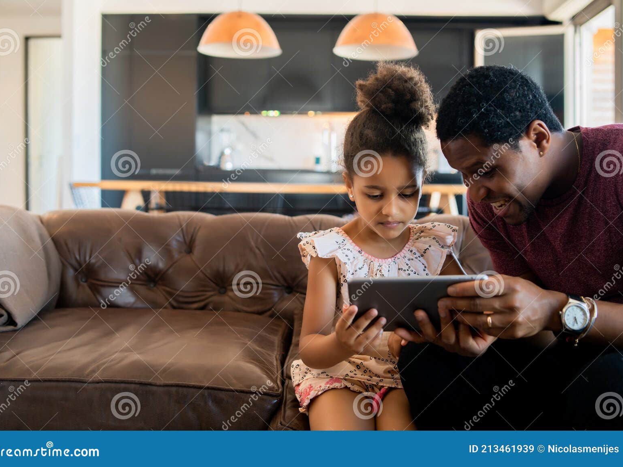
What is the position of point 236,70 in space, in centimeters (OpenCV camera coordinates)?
(-74, -161, 540)

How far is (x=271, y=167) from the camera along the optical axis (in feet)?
18.8

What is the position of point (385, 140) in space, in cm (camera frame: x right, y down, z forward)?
(15, -19, 113)

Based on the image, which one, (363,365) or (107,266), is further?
(107,266)

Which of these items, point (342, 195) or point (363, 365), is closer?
point (363, 365)

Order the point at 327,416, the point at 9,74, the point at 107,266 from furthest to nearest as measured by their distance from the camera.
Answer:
1. the point at 9,74
2. the point at 107,266
3. the point at 327,416

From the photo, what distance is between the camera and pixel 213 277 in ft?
5.84

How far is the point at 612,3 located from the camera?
405cm

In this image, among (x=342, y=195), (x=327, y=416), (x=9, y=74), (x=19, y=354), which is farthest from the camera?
(x=9, y=74)

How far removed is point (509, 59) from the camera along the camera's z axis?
16.2ft

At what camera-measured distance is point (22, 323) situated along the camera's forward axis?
149 cm

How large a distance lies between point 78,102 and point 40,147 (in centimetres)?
160

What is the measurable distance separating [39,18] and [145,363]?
589 cm

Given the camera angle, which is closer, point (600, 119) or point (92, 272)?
point (92, 272)

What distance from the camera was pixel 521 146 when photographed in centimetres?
101

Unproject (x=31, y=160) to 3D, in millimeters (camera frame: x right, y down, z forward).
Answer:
(-3144, -816, 6123)

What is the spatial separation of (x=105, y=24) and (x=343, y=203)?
2.96 m

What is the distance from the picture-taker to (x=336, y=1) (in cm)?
540

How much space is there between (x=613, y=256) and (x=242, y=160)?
16.2 feet

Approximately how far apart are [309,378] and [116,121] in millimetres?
4848

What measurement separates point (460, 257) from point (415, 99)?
70 centimetres

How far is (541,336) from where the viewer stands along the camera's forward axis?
3.64 feet

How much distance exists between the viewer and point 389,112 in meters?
1.14
